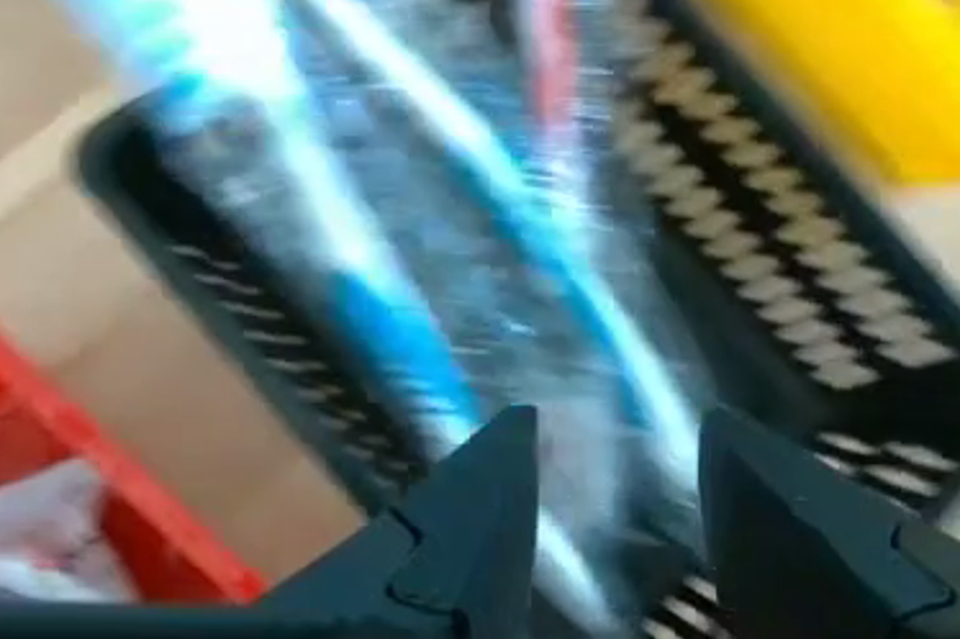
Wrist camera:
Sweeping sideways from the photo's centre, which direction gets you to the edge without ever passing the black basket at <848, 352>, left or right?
left
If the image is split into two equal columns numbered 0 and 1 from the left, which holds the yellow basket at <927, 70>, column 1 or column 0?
column 1
